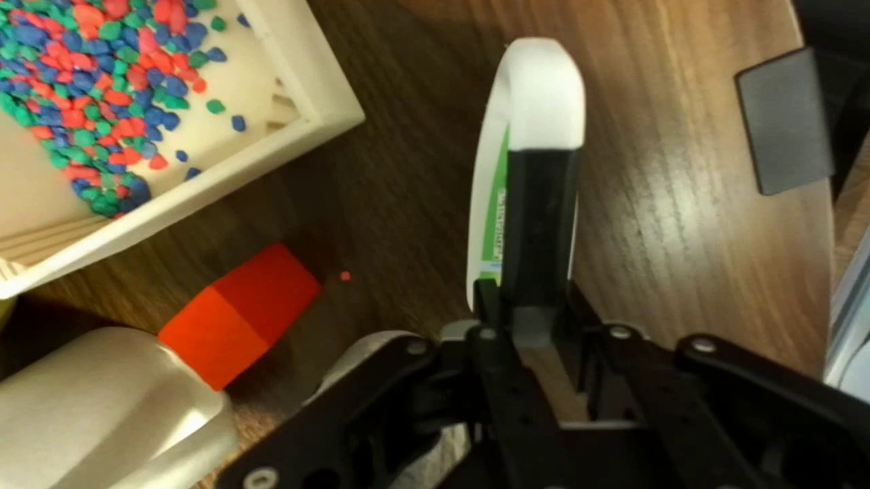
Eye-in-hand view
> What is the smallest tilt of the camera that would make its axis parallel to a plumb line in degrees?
17
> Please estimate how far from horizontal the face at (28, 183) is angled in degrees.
87
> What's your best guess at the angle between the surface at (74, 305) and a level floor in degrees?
0
